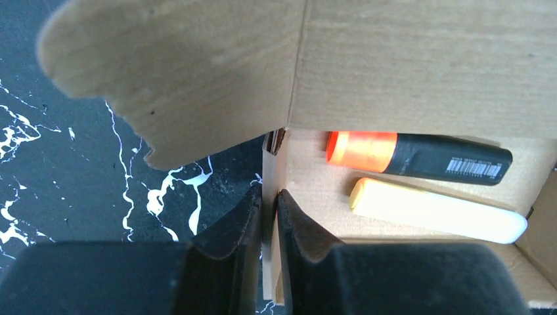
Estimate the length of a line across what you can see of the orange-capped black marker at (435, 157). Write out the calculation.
Real size: about 10.6 cm
Edges: (328, 144), (509, 166)
Size in pixels = sqrt((509 - 328)^2 + (166 - 144)^2) = 182 px
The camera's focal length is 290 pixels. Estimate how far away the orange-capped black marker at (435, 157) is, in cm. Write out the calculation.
Distance = focal length * real size / size in pixels = 290 * 10.6 / 182 = 16.9 cm
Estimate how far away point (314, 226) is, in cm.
9.3
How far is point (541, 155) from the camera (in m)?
0.170
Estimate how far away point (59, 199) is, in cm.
18.6
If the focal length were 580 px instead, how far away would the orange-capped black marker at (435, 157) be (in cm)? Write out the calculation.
Distance = focal length * real size / size in pixels = 580 * 10.6 / 182 = 33.8 cm
